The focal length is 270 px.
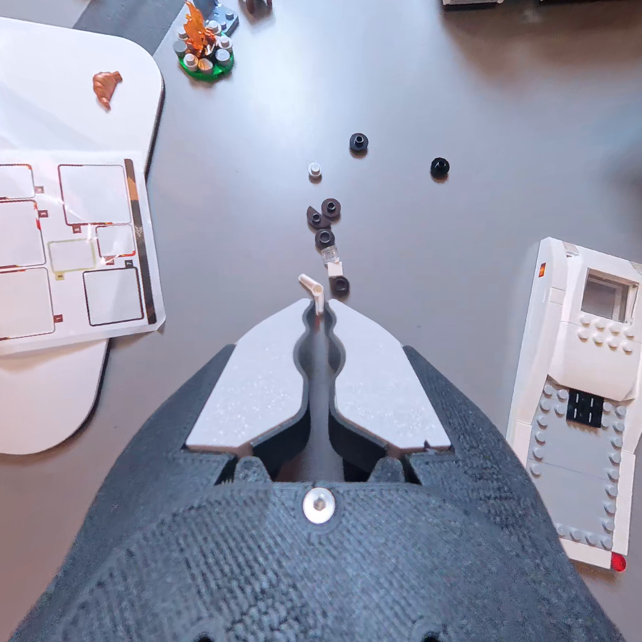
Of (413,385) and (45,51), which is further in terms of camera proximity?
(45,51)

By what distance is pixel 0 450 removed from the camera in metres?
0.126

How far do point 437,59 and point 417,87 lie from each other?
0.024 metres

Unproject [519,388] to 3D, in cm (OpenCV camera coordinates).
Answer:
(10.6, 3.6, 14.4)

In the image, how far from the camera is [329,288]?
14.9 cm

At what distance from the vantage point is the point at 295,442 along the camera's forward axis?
0.242 ft

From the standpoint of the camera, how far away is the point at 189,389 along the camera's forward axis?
0.256 feet

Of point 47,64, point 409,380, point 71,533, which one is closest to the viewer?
point 409,380

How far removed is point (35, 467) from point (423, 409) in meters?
0.180

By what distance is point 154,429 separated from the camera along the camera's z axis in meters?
0.067

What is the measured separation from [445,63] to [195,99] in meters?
0.155

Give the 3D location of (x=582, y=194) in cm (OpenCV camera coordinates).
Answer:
(15.9, -7.7, 16.4)

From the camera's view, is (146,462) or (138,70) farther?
(138,70)

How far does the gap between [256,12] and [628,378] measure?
0.296 metres

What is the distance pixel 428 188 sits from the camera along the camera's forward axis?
0.159 metres

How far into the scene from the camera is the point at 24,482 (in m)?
0.128

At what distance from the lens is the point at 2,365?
13.0 cm
